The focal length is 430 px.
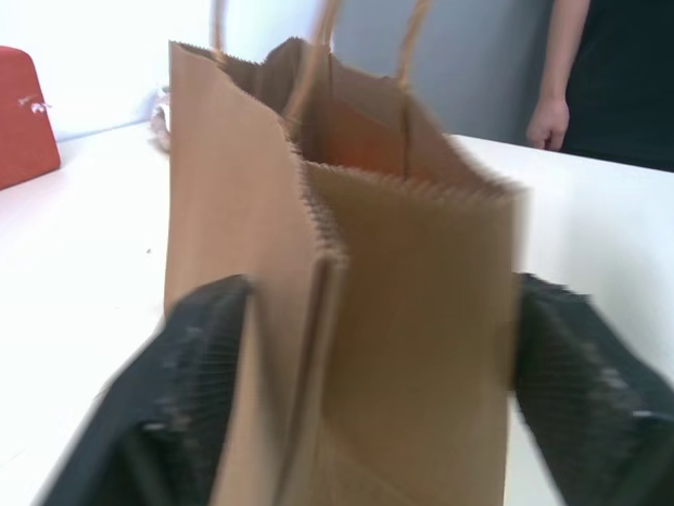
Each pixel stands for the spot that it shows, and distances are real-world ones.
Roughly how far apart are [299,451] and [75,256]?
0.328 meters

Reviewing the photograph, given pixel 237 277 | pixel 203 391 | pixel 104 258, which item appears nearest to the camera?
pixel 203 391

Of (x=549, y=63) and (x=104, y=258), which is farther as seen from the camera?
(x=549, y=63)

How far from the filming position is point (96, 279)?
1.028 feet

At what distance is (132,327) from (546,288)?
0.863ft

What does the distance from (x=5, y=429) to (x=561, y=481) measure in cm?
25.2

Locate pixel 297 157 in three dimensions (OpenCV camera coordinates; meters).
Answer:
(-0.007, -0.018, 0.081)

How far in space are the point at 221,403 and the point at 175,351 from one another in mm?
13

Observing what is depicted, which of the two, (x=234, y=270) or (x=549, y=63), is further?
(x=549, y=63)

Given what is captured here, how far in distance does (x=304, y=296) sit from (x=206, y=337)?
0.017 m

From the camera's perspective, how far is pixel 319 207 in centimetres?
7.6

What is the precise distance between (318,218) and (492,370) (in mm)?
44

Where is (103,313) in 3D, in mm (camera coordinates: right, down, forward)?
(-156, 40, 284)

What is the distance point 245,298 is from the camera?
87mm

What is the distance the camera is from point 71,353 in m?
0.255

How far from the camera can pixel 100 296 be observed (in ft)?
0.976

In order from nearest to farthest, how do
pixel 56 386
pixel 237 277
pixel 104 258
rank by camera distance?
1. pixel 237 277
2. pixel 56 386
3. pixel 104 258

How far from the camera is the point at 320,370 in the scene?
7.7cm

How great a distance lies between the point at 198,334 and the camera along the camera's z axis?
69 millimetres

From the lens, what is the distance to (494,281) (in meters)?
0.073

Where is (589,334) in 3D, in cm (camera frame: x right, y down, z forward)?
(4.1, 1.3, 6.8)

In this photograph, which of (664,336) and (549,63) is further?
(549,63)

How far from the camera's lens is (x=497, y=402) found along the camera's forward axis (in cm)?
8.4
